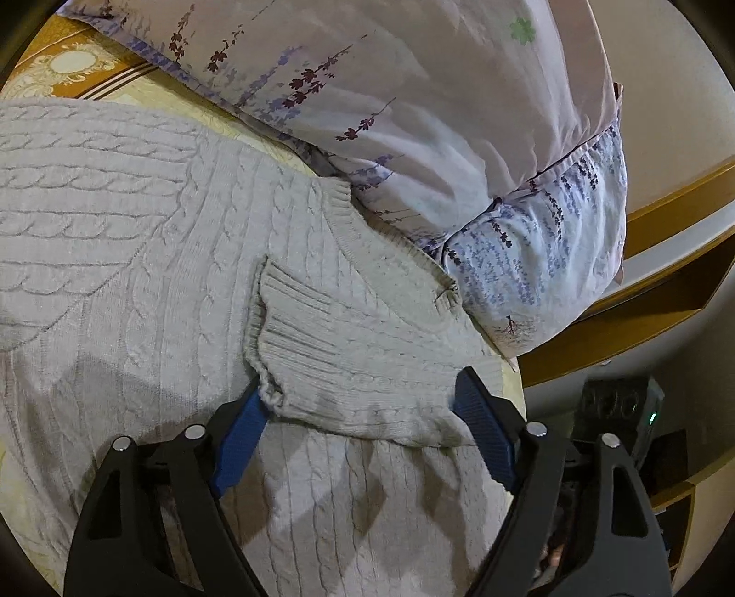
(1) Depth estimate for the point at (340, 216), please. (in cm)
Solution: ~21.9 cm
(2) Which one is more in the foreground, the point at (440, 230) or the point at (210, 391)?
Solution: the point at (210, 391)
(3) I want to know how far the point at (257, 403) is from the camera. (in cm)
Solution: ~9.8 cm
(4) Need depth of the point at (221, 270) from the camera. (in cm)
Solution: ~12.1 cm
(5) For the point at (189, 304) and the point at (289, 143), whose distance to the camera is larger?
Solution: the point at (289, 143)
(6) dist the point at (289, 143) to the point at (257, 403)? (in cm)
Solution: ~19.3 cm
